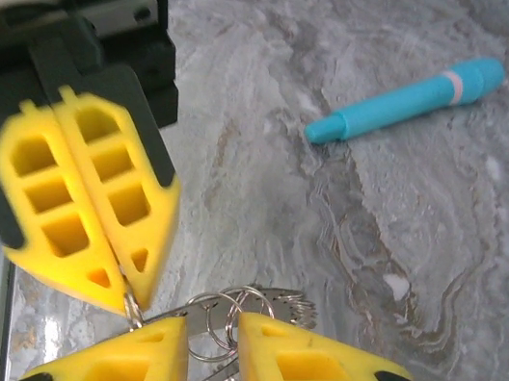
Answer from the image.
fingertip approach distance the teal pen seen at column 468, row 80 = 33.4 centimeters.
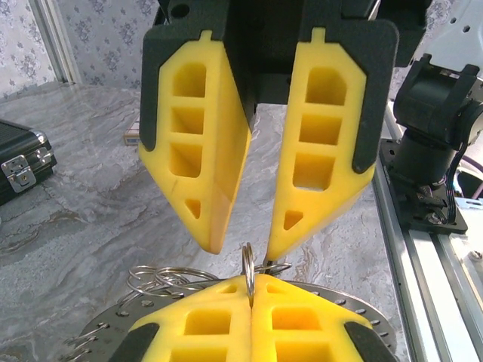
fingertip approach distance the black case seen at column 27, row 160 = 25.4 centimeters.
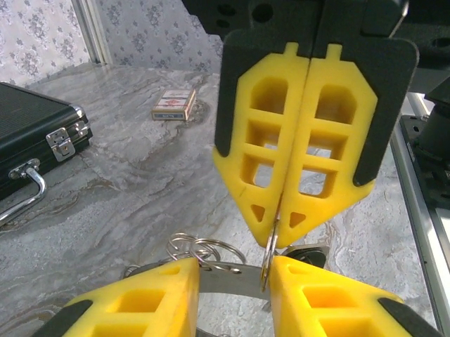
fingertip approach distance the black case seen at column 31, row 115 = 27.3 centimeters.
